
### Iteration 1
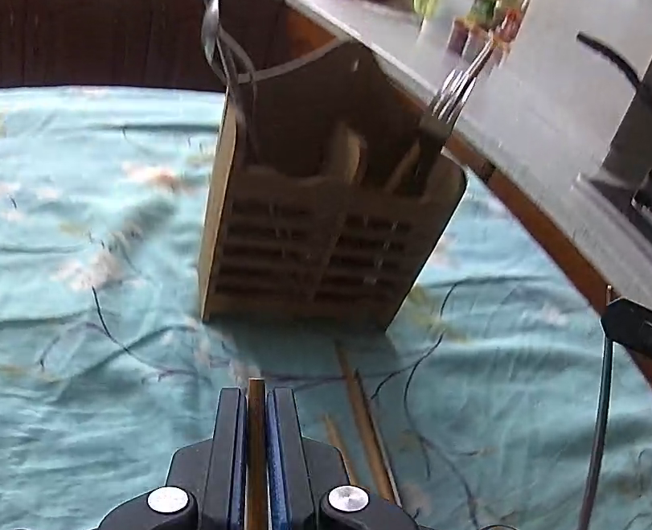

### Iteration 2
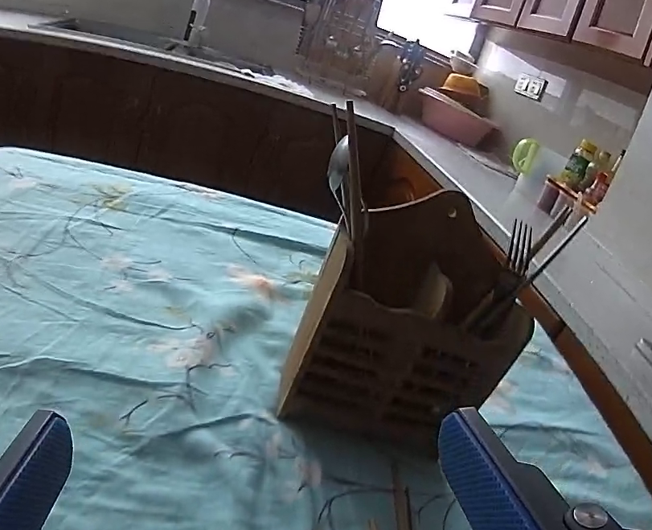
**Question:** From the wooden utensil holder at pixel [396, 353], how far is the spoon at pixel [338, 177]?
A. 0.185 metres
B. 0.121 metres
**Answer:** B

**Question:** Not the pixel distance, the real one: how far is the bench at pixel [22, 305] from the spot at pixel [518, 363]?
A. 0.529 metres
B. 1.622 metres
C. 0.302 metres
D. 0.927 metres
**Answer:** A

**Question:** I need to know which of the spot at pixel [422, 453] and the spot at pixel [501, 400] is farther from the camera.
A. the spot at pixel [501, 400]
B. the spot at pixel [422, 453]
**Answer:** A

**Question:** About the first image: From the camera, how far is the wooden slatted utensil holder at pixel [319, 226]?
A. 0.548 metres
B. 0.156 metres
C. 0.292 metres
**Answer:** C

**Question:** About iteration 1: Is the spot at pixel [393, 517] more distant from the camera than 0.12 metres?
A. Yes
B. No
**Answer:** B

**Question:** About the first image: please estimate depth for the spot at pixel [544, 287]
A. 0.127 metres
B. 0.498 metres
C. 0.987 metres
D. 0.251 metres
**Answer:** B

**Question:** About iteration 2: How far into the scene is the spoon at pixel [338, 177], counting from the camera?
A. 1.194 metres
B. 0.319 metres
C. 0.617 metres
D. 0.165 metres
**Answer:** B

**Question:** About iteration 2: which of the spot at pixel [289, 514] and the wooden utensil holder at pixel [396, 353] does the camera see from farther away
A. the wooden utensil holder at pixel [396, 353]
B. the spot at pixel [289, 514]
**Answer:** A

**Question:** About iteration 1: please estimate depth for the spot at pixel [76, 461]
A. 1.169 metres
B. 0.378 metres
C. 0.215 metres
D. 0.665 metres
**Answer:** C

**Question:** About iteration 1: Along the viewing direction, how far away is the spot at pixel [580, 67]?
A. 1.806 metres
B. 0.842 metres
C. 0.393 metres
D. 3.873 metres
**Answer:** B

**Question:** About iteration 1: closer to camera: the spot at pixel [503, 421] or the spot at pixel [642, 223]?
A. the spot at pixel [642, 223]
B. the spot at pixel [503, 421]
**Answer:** B

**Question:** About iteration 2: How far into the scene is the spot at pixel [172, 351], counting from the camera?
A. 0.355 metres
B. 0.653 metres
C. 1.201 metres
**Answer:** A

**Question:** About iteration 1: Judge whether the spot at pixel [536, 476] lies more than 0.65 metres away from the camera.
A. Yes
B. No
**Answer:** B

